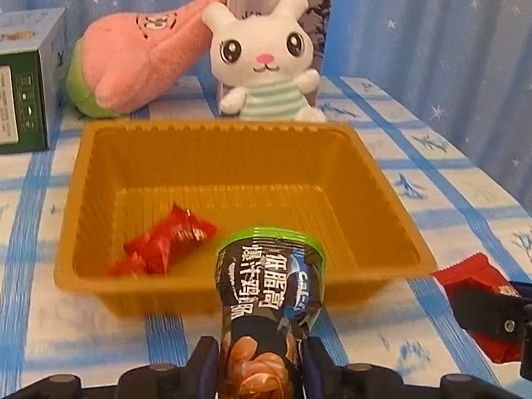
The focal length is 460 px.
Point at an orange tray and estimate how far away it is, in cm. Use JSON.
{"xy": [398, 211], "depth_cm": 37.6}
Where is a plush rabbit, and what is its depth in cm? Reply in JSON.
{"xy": [266, 64], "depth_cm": 49.7}
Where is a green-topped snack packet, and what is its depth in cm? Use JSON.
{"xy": [269, 333], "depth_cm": 14.9}
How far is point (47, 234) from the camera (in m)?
0.391
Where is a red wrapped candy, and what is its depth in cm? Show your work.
Position in the image: (168, 247)
Endpoints: (145, 231), (172, 264)
Size in the image = √((172 - 145)² + (264 - 231)²) = 43 px
Physical size ≈ 3.5 cm
Distance = focal length × physical size / size in the image = 460 × 3.5 / 43 = 37.4 cm
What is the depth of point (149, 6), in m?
0.745
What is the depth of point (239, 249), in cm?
18.3
